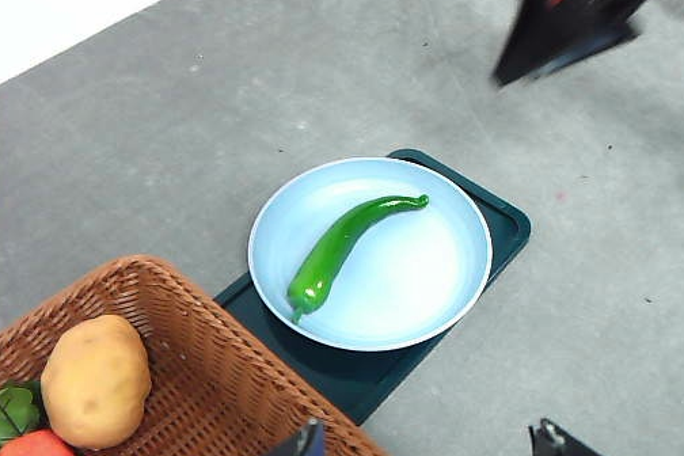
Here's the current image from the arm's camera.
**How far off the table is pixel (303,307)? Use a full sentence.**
Measured up from the table, pixel (303,307) is at 17 mm.

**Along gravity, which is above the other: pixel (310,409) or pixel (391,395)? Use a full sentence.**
Of pixel (310,409) and pixel (391,395), pixel (310,409) is higher.

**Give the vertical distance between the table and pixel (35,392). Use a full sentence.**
Measured up from the table, pixel (35,392) is at 51 mm.

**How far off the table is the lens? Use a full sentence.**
The camera is 430 mm above the table.

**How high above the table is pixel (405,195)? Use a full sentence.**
Measured up from the table, pixel (405,195) is at 16 mm.

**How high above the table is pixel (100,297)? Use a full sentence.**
Pixel (100,297) is 51 mm above the table.

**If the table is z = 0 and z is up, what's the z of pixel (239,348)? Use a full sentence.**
Measured up from the table, pixel (239,348) is at 61 mm.

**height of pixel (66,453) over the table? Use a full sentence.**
Relative to the table, the height of pixel (66,453) is 42 mm.

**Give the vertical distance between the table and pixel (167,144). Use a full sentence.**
Relative to the table, the height of pixel (167,144) is 0 mm.

